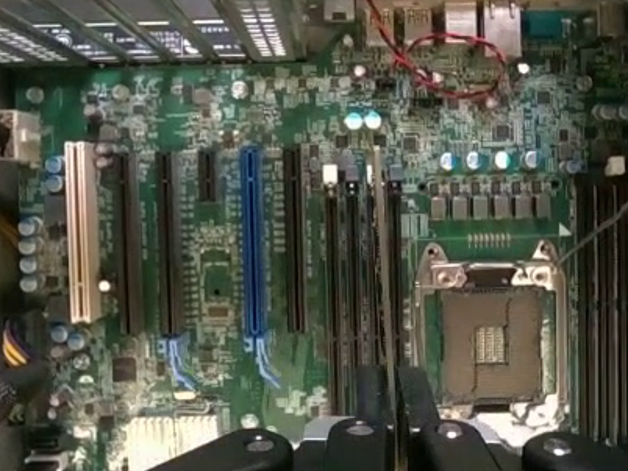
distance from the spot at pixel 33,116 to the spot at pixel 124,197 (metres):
0.060
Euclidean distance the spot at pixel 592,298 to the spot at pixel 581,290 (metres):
0.008
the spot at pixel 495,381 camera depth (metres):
0.307
